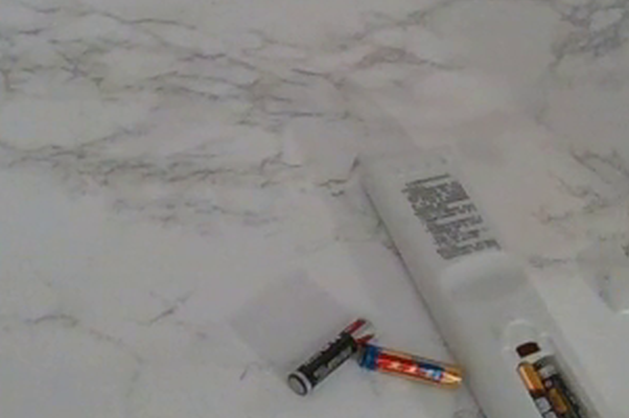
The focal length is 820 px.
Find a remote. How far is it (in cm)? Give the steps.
Pixel: (487, 310)
Endpoints: (456, 361), (545, 312)
Size in pixels = √((545 − 456)² + (361 − 312)²) = 102 px
Actual size ≈ 4.6 cm
Distance from the camera = focal length × actual size ÷ size in pixels = 820 × 4.6 ÷ 102 = 37.0 cm
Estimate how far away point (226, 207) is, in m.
0.36
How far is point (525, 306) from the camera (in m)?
0.35
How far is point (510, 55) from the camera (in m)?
0.48
